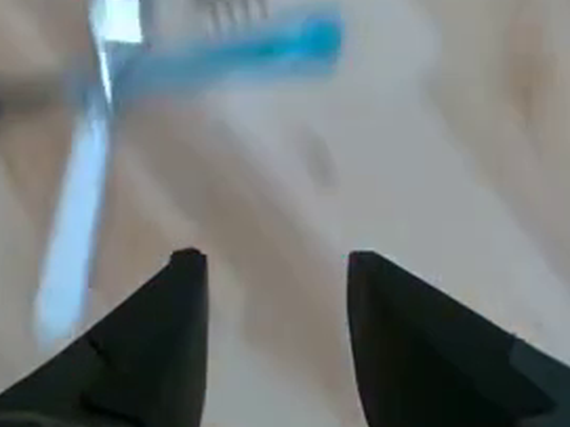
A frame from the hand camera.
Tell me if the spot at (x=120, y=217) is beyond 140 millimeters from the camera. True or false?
True.
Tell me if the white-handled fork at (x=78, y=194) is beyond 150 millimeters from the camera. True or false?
True.
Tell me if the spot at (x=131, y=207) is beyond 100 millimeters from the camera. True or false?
True.
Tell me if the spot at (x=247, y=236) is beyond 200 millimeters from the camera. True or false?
True.
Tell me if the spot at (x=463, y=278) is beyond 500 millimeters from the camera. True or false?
False.
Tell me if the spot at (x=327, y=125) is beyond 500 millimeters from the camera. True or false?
False.
